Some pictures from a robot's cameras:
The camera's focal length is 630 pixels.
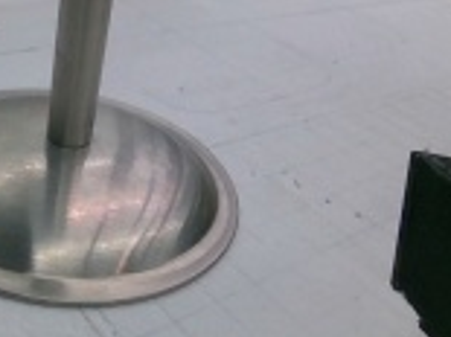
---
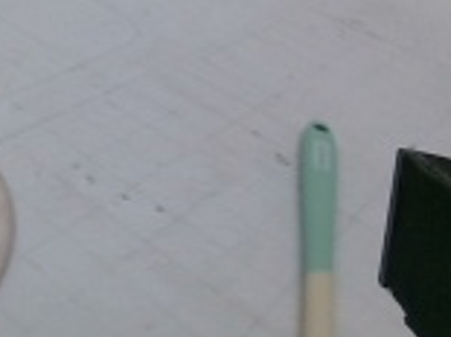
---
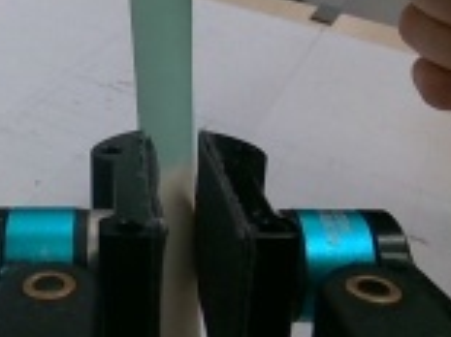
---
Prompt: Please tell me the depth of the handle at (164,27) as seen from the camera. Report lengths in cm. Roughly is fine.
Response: 10 cm

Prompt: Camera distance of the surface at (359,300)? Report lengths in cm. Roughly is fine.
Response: 7 cm

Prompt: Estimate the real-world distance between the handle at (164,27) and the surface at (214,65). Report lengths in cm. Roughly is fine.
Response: 35 cm

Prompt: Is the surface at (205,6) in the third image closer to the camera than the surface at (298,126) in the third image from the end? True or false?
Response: False

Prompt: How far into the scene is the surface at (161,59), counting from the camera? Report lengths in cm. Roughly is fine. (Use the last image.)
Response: 10 cm

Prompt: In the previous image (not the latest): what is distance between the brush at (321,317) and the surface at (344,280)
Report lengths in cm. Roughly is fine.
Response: 3 cm

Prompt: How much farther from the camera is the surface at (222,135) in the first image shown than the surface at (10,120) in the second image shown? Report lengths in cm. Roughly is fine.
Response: 6 cm

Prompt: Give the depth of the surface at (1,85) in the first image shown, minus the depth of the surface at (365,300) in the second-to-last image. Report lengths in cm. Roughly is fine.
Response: 8 cm

